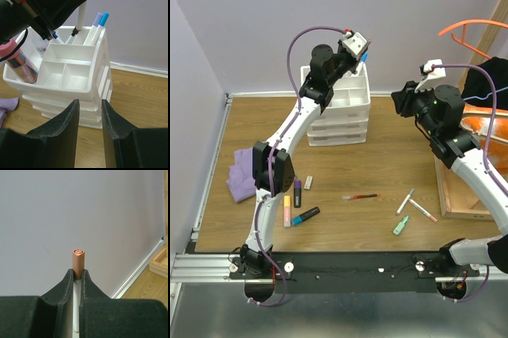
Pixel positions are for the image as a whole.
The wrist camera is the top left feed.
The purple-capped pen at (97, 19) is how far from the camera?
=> about 349 mm
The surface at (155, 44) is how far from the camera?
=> about 498 mm
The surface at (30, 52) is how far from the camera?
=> about 449 mm
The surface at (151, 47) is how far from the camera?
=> about 512 mm
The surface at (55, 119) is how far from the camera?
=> about 97 mm
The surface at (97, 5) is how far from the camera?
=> about 474 mm
